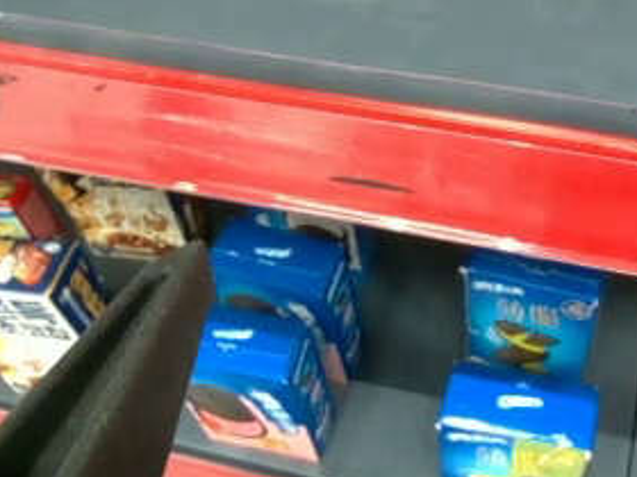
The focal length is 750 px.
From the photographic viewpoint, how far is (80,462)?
83 mm

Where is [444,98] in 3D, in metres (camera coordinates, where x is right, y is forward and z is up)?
(0.039, 0.225, 0.042)

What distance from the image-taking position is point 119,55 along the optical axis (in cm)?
26.2

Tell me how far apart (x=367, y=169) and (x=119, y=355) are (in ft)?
0.483

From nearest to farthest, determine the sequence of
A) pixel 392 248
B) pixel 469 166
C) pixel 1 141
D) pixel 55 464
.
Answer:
1. pixel 55 464
2. pixel 469 166
3. pixel 1 141
4. pixel 392 248

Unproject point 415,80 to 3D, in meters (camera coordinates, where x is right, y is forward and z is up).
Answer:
(0.030, 0.228, 0.048)

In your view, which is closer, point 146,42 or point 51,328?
point 146,42

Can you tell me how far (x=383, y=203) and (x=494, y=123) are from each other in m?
0.046

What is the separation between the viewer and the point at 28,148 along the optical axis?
0.289 metres

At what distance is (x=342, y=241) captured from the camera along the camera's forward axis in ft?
1.850

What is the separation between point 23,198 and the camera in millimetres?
703

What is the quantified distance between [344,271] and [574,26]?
35.4cm

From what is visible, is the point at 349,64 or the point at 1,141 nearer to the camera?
the point at 349,64

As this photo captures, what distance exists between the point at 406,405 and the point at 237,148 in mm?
400

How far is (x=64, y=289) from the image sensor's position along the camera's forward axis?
558 millimetres

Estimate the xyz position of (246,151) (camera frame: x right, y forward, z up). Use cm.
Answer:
(-2.2, 25.2, 2.8)

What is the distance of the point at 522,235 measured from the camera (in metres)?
0.226

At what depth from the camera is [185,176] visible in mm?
267

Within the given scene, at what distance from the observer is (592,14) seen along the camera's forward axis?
234 millimetres

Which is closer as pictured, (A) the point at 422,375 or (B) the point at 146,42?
(B) the point at 146,42

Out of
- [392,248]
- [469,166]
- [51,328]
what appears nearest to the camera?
[469,166]

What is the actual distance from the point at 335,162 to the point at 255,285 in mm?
315

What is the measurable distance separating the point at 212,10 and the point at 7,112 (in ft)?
0.264
